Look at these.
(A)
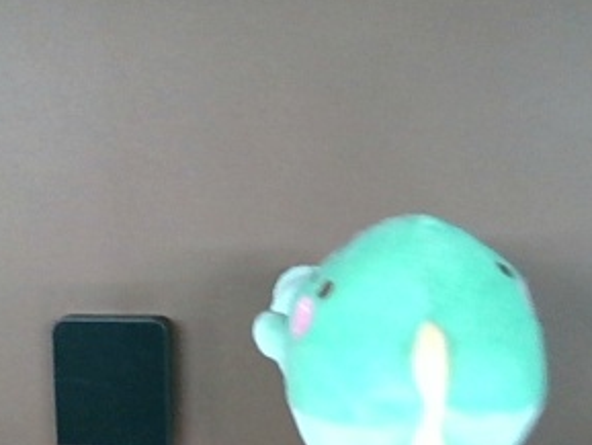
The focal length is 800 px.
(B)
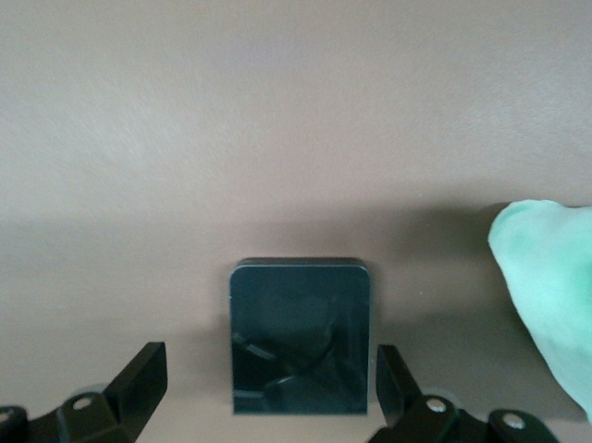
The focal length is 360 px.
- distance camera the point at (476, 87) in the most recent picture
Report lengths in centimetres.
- In camera coordinates, the point at (476, 87) in the most recent picture has a depth of 18.1 cm.
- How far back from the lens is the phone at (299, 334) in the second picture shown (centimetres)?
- Along the camera's viewing axis, the phone at (299, 334) in the second picture shown is 18.7 cm out.
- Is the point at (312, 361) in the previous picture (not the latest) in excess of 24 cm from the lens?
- yes
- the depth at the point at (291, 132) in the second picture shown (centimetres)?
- From the lens, the point at (291, 132) in the second picture shown is about 18.5 cm away.
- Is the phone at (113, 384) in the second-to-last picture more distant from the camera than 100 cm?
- no
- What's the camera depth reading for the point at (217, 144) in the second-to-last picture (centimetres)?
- From the lens, the point at (217, 144) in the second-to-last picture is about 46.7 cm away.
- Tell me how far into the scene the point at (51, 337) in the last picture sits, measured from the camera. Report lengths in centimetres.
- The depth of the point at (51, 337) in the last picture is 20.1 cm.
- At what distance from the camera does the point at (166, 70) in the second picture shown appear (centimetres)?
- The camera sees the point at (166, 70) in the second picture shown at a depth of 18.1 cm.
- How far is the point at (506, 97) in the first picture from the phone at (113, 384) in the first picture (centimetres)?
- The estimated distance from the phone at (113, 384) in the first picture to the point at (506, 97) in the first picture is 27.8 cm.
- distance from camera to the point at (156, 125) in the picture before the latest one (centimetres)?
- The distance between the camera and the point at (156, 125) in the picture before the latest one comes out to 46.7 cm.
